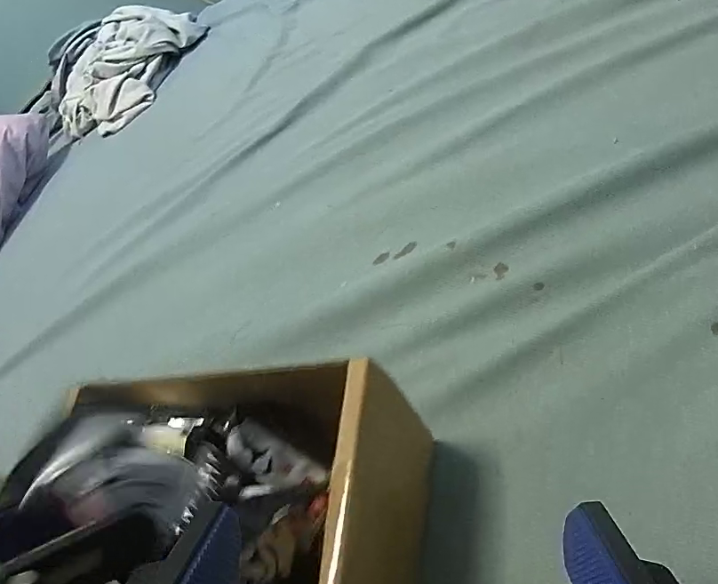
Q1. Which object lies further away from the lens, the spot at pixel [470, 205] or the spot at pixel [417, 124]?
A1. The spot at pixel [417, 124]

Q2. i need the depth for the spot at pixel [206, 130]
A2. Approx. 56.9 centimeters

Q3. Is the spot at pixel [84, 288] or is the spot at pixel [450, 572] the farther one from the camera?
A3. The spot at pixel [84, 288]

